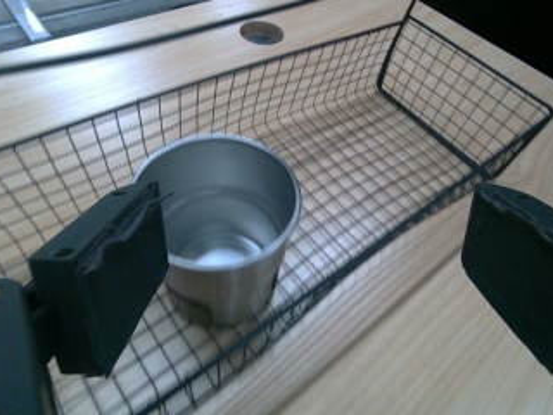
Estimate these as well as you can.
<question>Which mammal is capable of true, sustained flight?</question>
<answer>The bat.</answer>
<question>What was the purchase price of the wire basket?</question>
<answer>The photo cannot show its price.</answer>
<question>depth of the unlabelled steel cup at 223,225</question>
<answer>About 24.9 centimetres</answer>
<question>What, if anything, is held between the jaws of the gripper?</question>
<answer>The gripper's jaws are open and do not appear to be holding anything.</answer>
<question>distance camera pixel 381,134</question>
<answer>About 33.8 centimetres</answer>
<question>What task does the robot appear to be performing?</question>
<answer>The robot appears to be either placing a metal cup in a wire basket or preparing to pick it up from there.</answer>
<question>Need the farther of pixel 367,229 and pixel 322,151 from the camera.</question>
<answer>Pixel 322,151</answer>
